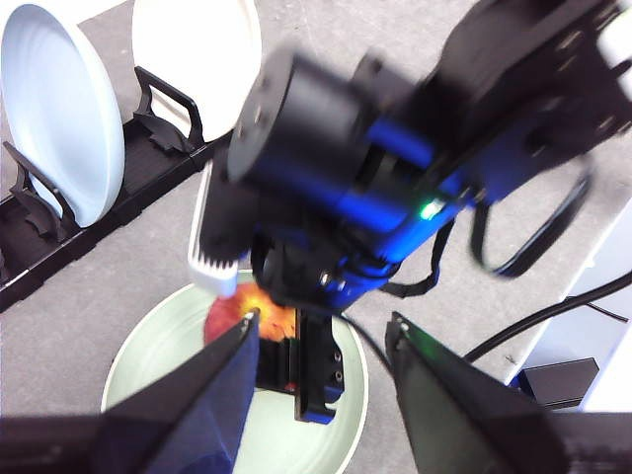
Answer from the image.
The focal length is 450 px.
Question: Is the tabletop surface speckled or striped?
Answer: Speckled

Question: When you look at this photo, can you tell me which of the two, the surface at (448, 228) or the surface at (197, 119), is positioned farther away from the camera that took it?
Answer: The surface at (197, 119)

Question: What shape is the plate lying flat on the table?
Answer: Round, like a disc

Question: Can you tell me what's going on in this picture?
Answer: A black robot arm with a glowing green light reaches over a pale green plate holding a red and yellow object, next to a black rack with plates standing in it.

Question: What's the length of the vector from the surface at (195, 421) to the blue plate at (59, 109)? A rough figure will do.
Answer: 45 centimeters

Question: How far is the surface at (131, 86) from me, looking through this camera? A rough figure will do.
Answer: 60 centimeters

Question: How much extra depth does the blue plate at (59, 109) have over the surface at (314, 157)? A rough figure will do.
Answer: 28 centimeters

